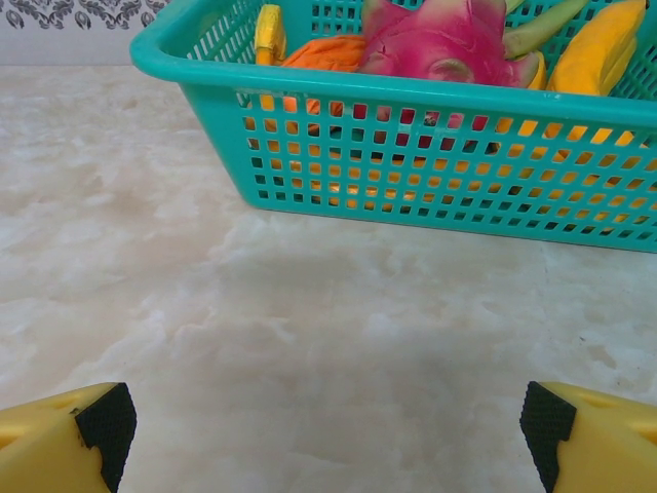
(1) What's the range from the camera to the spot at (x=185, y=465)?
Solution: 15.8 cm.
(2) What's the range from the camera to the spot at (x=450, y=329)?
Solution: 20.5 cm.
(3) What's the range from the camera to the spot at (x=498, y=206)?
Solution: 22.4 cm.
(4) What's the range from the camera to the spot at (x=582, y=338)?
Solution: 20.4 cm.
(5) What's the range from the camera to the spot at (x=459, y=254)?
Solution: 24.2 cm.
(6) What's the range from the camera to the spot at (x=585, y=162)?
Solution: 18.9 cm.
